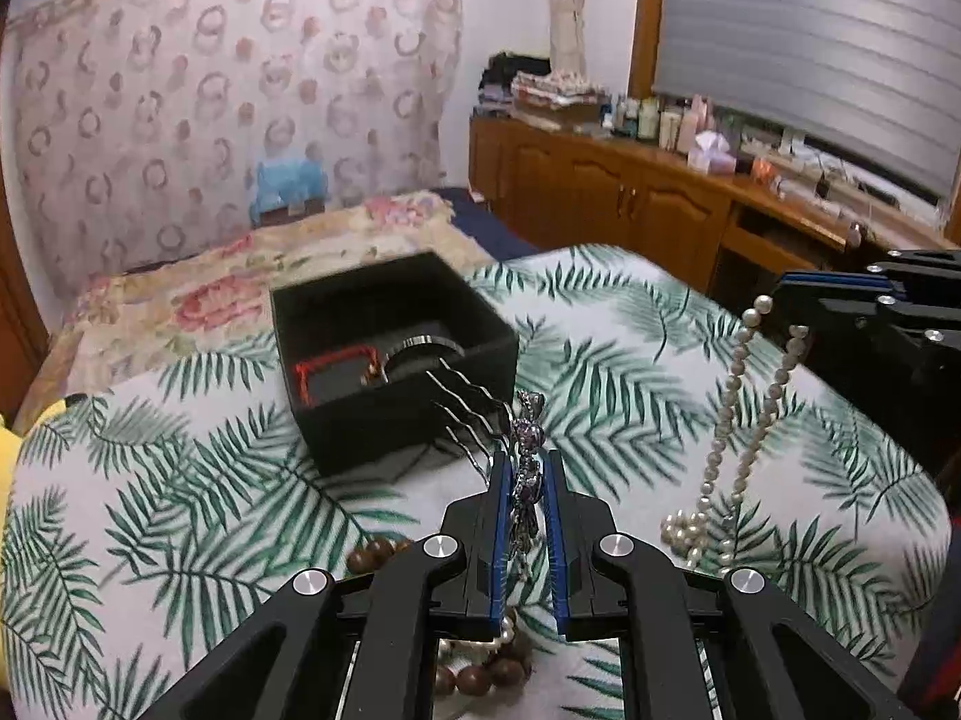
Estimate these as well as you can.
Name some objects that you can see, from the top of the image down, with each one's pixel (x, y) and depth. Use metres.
wooden cabinet: [487, 146], 1.958 m
blue tissue pack: [289, 185], 1.581 m
wooden cabinet: [601, 192], 1.470 m
wooden cabinet: [536, 205], 1.816 m
wooden cabinet: [679, 228], 1.253 m
red bracelet: [303, 369], 0.266 m
black box: [347, 422], 0.197 m
brown bead bracelet: [510, 666], 0.133 m

